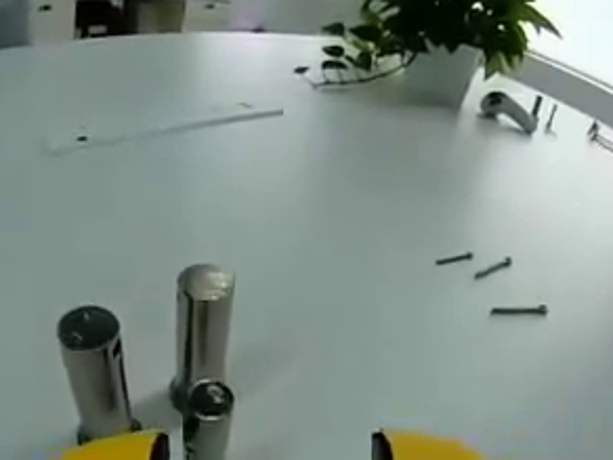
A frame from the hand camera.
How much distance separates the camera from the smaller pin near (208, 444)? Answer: Close to 11.1 cm.
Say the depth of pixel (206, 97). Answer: 55.0 cm or so.
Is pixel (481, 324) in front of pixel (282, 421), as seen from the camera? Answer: no
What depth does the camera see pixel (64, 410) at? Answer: Its depth is about 15.3 cm.
